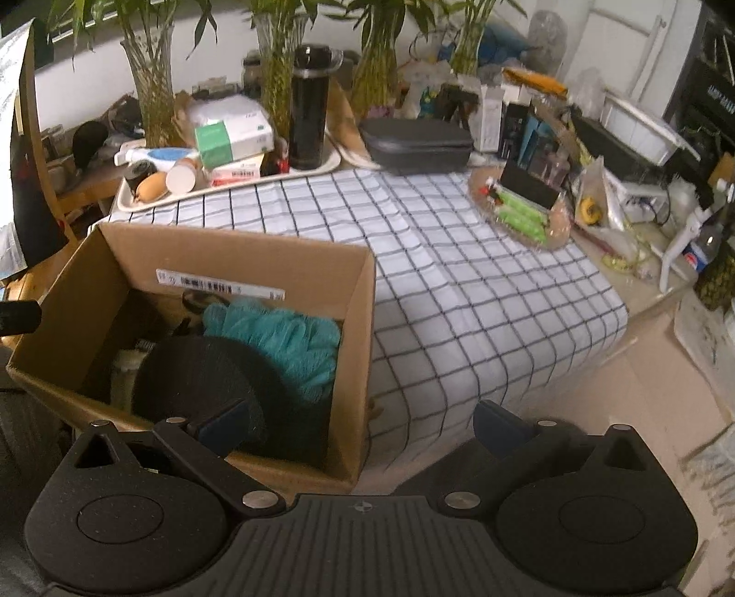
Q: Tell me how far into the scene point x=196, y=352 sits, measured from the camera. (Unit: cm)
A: Depth: 20.6 cm.
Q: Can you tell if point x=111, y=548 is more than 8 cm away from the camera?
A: No.
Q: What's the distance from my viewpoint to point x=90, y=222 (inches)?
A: 30.3 in.
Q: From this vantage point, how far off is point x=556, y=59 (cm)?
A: About 91.4 cm.
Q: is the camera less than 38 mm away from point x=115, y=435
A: No.
